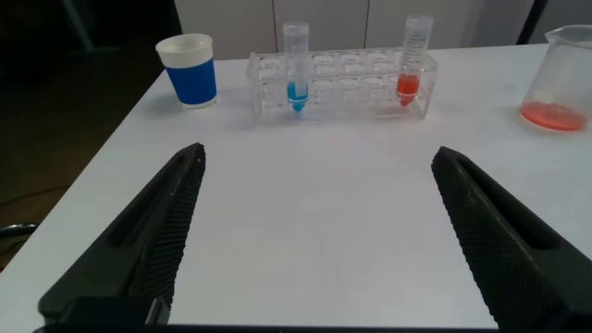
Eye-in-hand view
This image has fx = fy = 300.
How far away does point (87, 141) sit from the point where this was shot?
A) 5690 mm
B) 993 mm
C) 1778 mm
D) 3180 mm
C) 1778 mm
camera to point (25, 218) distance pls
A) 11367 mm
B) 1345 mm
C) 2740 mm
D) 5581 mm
B) 1345 mm
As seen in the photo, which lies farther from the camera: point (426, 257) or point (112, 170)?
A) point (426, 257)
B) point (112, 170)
B) point (112, 170)
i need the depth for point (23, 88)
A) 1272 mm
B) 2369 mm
B) 2369 mm
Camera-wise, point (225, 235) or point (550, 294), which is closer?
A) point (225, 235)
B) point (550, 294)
B) point (550, 294)
